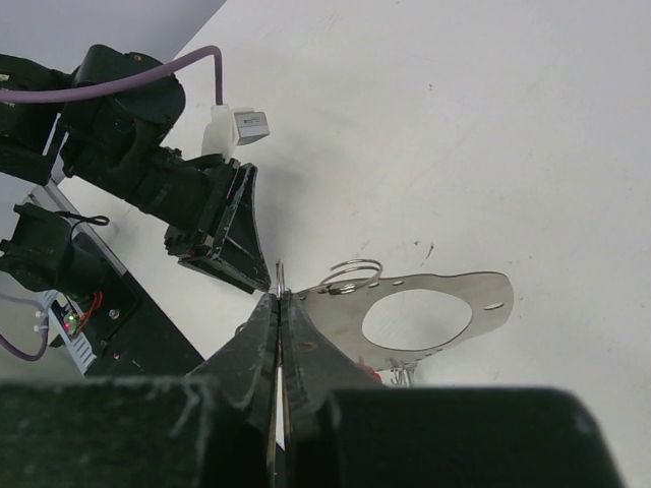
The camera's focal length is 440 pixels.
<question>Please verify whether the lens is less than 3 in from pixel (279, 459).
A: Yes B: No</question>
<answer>A</answer>
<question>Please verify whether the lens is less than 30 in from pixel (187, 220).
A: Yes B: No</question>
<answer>A</answer>
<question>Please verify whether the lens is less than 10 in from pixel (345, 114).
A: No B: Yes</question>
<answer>A</answer>
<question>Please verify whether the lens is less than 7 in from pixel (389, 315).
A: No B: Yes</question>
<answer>A</answer>
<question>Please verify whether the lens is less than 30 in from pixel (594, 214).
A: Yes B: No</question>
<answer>A</answer>
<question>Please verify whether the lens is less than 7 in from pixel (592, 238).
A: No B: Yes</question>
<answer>A</answer>
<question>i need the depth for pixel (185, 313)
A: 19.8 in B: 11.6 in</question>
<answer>A</answer>
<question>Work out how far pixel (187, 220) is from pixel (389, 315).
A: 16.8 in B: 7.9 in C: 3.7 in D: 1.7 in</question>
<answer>B</answer>
